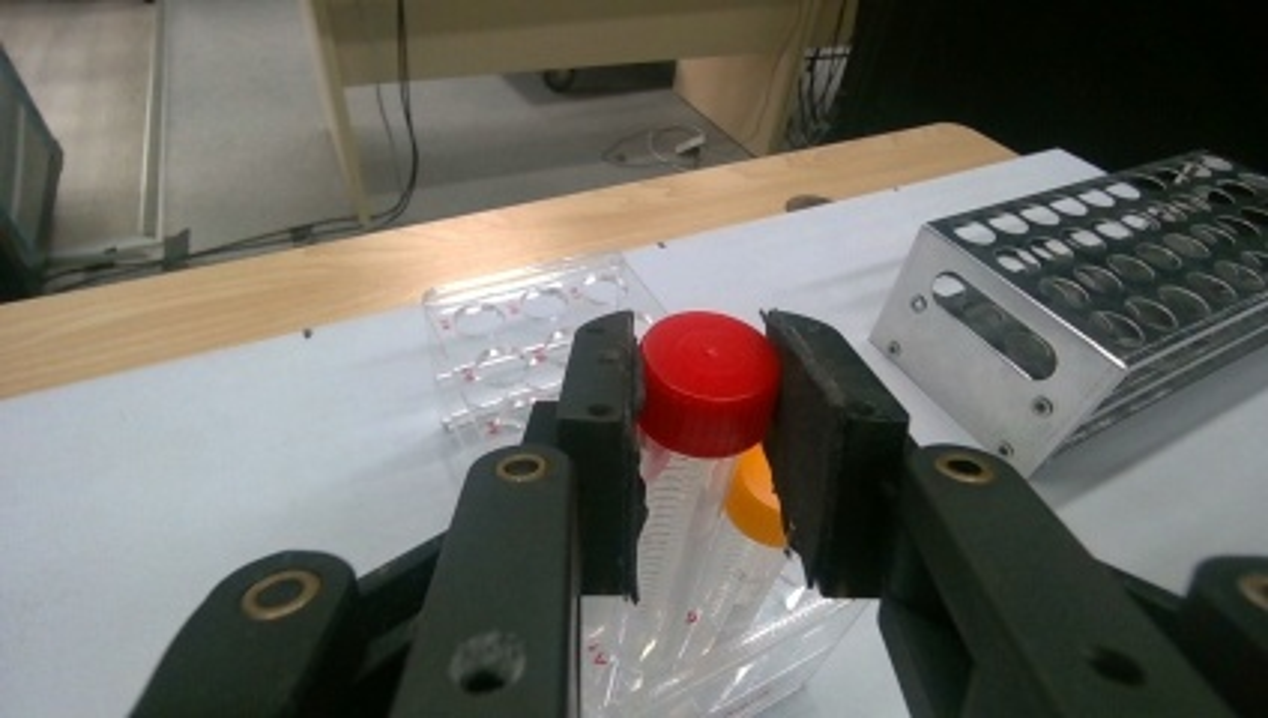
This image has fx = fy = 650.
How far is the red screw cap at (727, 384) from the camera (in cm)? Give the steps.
Real size: about 1.9 cm
Opposite edges: (647, 384), (776, 384)
Apparent size = 776 - 647 = 129 px
Depth = focal length * real size / apparent size = 650 * 1.9 / 129 = 9.6 cm
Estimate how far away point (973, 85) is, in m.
1.22
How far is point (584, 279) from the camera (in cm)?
24.4
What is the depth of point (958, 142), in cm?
59.0
